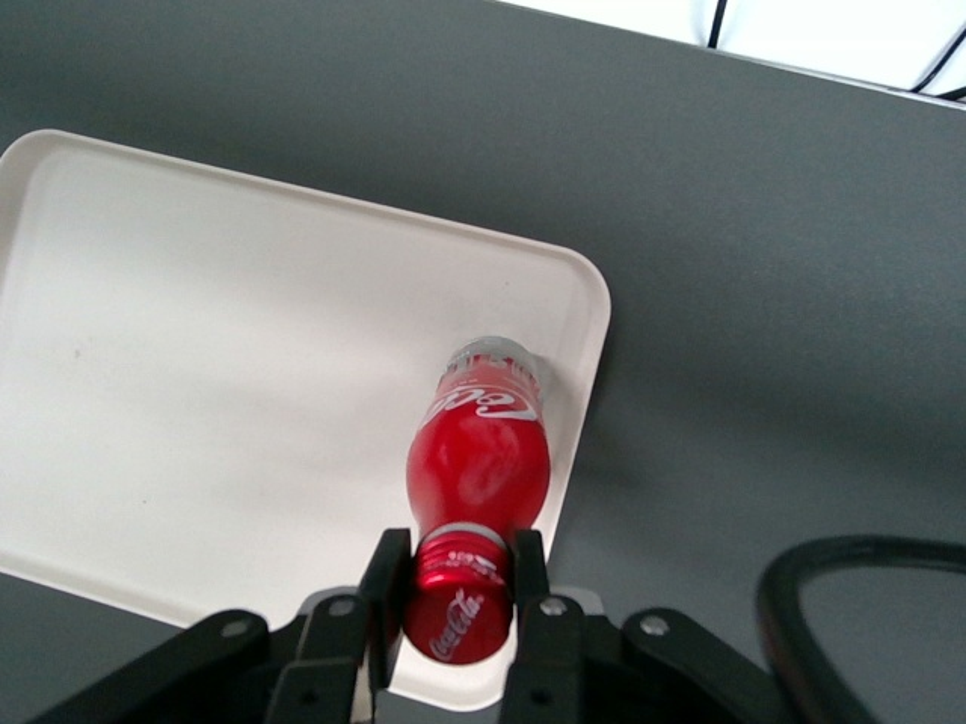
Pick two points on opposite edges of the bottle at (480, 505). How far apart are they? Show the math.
Real size ≈ 4.2 cm
Opposite edges: (410, 505), (540, 506)
Apparent size = sqrt((540 - 410)^2 + (506 - 505)^2) = 130 px
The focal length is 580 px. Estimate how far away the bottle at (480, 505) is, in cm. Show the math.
Depth = focal length * real size / apparent size = 580 * 4.2 / 130 = 18.7 cm
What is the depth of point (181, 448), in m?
0.358
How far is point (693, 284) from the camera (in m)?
0.336
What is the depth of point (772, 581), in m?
0.328
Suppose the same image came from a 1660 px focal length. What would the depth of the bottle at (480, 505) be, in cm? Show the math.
Depth = focal length * real size / apparent size = 1660 * 4.2 / 130 = 53.6 cm
